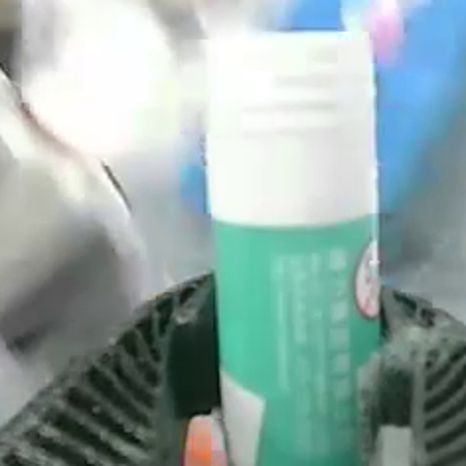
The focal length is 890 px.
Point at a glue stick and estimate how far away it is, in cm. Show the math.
Pixel: (291, 155)
Edges: (219, 322), (377, 318)
Span in pixels = sqrt((377 - 219)^2 + (322 - 318)^2) = 158 px
Real span ≈ 2.0 cm
Distance from the camera = focal length * real span / span in pixels = 890 * 2.0 / 158 = 11.3 cm
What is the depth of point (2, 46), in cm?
136.2
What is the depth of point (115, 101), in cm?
111.2
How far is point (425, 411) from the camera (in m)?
0.103
